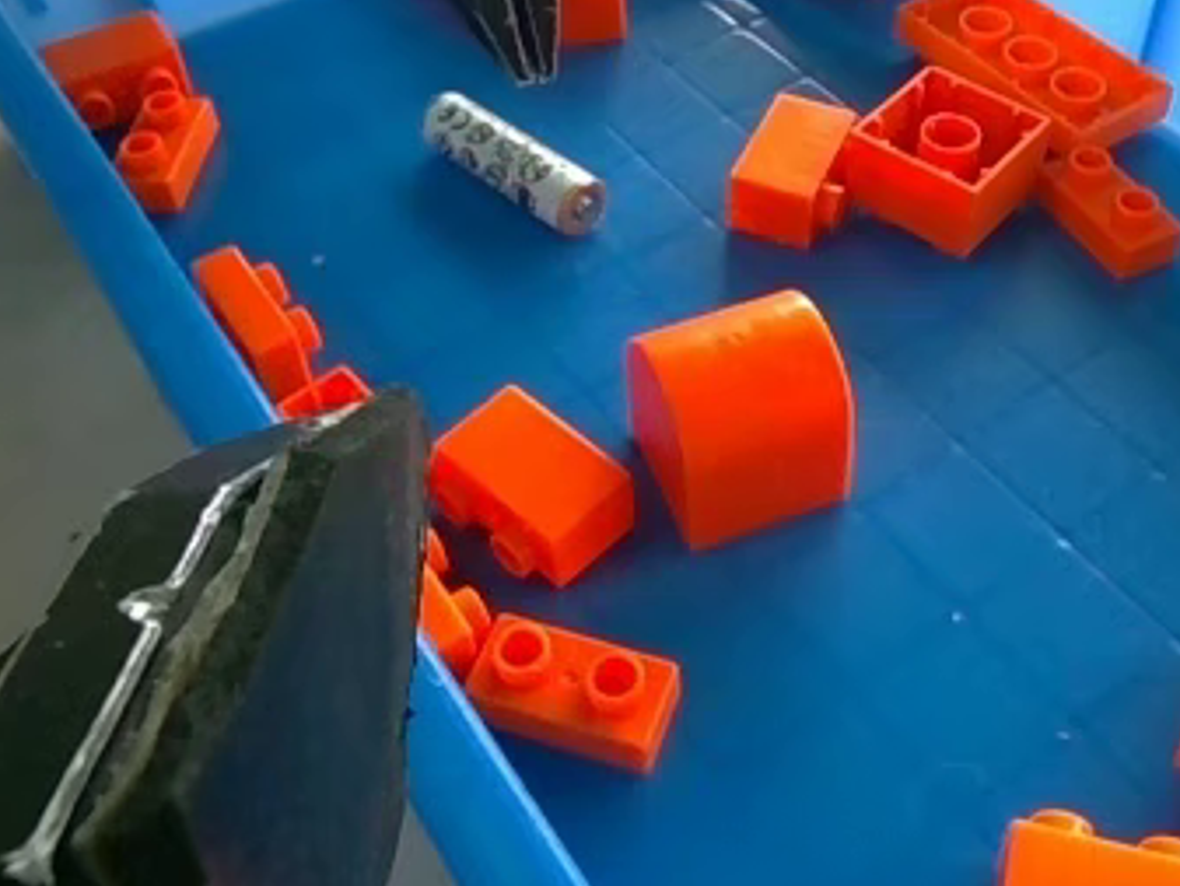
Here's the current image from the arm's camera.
If someone slid the orange block @ (551, 684) over to the silver-grey battery, would it travel up or down in the frame?

up

Would you say the orange block @ (551, 684) is wider than 30 mm?

No.

